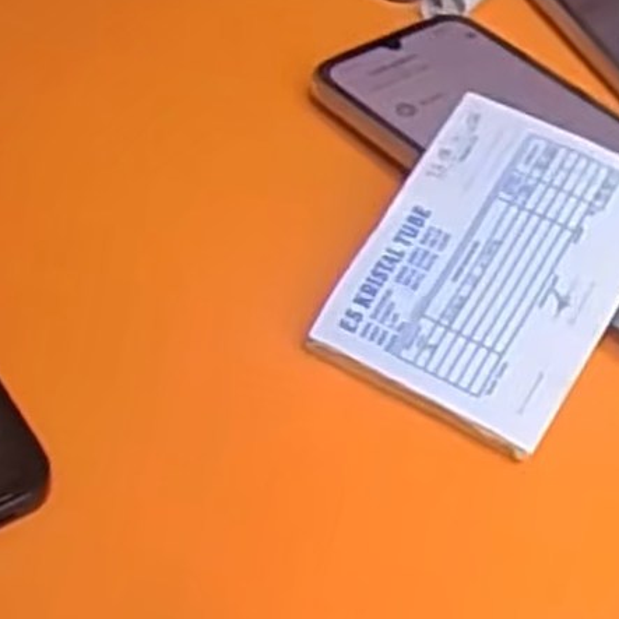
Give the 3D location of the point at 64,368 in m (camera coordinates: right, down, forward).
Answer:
(-0.073, 0.017, 0.322)

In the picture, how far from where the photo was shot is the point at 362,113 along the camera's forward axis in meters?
0.416

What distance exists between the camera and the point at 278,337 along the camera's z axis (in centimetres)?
37.1

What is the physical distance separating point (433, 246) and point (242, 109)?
4.14 inches

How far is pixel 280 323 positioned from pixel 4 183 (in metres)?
0.104

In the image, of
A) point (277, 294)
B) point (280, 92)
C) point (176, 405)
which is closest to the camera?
point (176, 405)

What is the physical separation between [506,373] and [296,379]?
0.066 metres

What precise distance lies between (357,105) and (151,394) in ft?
0.477

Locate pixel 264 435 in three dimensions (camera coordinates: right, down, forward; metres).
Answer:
(-0.014, 0.039, 0.342)

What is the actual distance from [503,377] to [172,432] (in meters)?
0.099

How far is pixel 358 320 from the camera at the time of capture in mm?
342

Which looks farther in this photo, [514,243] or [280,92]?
[280,92]

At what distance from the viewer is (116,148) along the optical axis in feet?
1.302

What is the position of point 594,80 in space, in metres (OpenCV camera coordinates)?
(0.105, -0.084, 0.445)

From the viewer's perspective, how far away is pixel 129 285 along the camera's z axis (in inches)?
14.37

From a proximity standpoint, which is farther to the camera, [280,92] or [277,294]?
[280,92]

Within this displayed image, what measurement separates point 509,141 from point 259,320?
0.098m

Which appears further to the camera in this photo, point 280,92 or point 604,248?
point 280,92

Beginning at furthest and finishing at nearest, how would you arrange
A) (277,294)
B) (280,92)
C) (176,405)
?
1. (280,92)
2. (277,294)
3. (176,405)

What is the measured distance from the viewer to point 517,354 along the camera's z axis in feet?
1.110

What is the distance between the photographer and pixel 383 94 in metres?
0.418

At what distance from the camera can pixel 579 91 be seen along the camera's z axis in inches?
17.34

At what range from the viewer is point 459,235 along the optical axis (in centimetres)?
35.8
